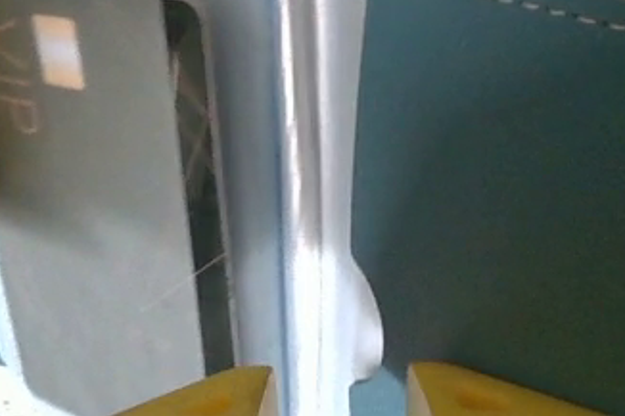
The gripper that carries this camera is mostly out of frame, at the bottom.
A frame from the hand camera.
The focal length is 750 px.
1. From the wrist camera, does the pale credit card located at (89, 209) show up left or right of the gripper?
left
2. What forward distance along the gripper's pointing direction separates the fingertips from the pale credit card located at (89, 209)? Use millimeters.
31 mm
